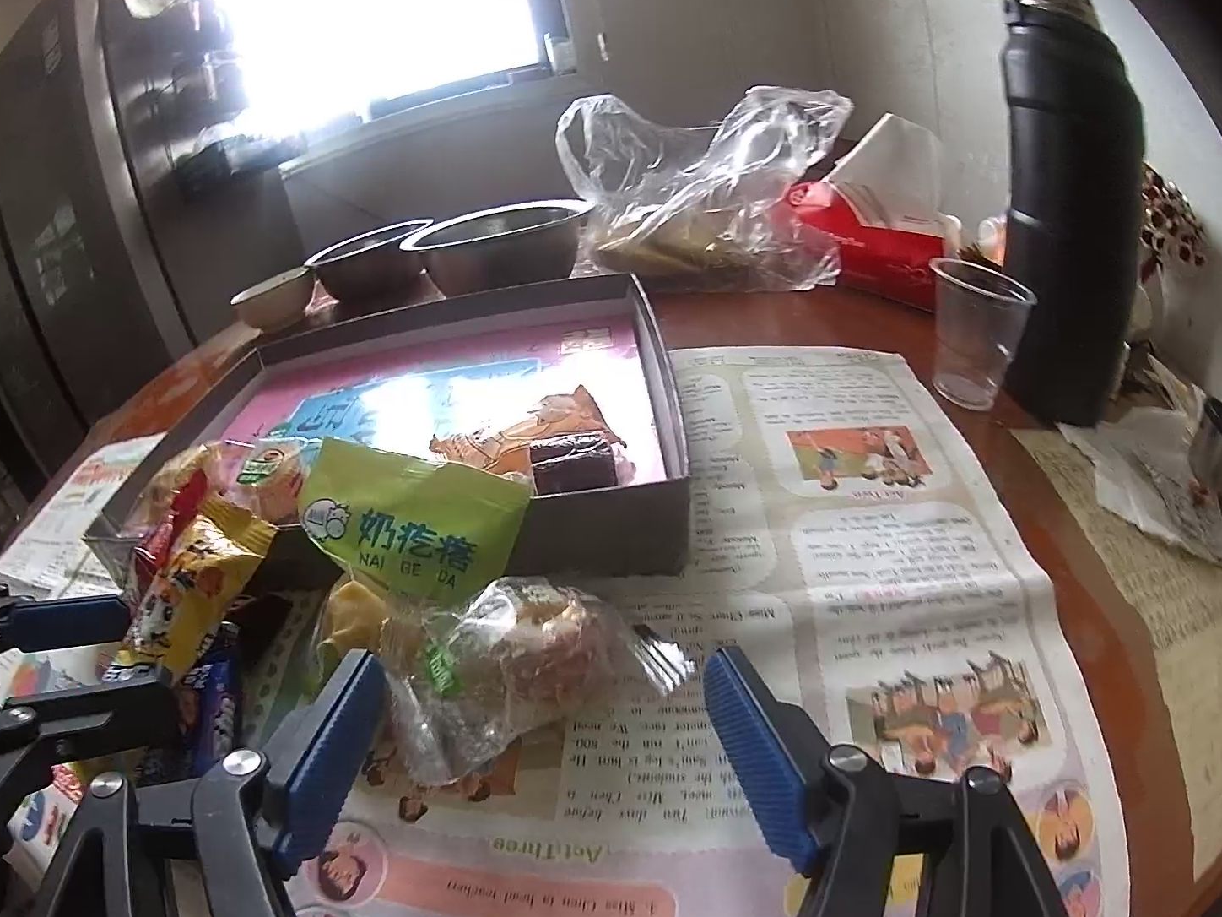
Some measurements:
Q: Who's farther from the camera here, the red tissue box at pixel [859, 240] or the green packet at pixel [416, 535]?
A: red tissue box
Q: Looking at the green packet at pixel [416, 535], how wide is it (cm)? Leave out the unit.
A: 4.3
